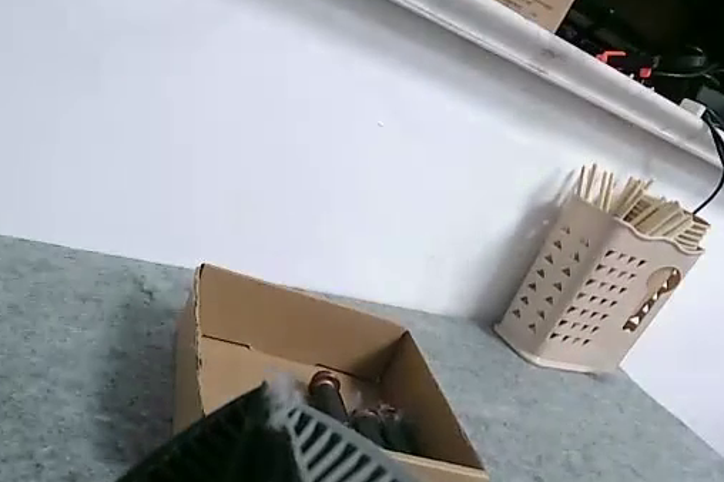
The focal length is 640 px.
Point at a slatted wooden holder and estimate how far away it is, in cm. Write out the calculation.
Location: (595, 283)
Endpoints: (555, 367), (633, 228)
Size in pixels = sqrt((633 - 555)^2 + (367 - 228)^2) = 159 px
Actual size: about 15.5 cm
Depth = focal length * actual size / size in pixels = 640 * 15.5 / 159 = 62.4 cm
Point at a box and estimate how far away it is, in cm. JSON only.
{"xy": [217, 370], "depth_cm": 40.4}
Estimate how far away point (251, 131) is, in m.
0.48
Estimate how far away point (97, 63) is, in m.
0.42
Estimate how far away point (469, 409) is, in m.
0.50
